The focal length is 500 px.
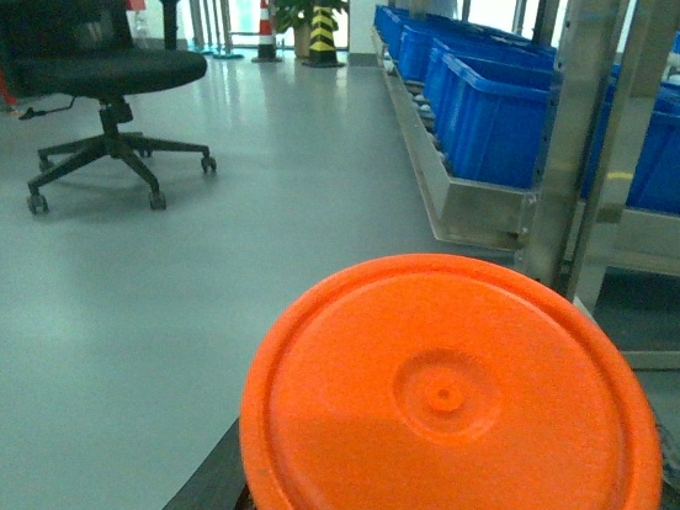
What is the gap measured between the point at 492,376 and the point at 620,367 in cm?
1.7

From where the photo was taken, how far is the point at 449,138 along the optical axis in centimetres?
95.6

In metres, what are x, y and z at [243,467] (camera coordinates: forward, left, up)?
(0.062, 0.012, -0.027)

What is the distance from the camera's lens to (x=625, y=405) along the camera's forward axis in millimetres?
60

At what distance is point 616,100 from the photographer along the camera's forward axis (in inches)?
25.51

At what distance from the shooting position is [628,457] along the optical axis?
58 mm

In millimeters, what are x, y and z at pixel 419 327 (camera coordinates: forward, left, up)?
(64, -10, -9)

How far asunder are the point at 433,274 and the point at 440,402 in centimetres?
1.7

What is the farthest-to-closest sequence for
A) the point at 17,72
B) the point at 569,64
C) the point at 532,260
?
1. the point at 17,72
2. the point at 532,260
3. the point at 569,64

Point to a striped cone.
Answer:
(322, 28)

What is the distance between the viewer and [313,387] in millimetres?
63

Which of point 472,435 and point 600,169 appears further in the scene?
point 600,169

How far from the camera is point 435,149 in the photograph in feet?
3.08

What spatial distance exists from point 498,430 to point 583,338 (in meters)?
0.02

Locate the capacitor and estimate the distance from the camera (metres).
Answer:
[449,410], 0.061 metres

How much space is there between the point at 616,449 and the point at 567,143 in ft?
2.39

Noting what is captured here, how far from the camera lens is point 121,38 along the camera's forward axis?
185.2 cm

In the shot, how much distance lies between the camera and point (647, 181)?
82.6 centimetres

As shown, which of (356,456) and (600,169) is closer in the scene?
(356,456)
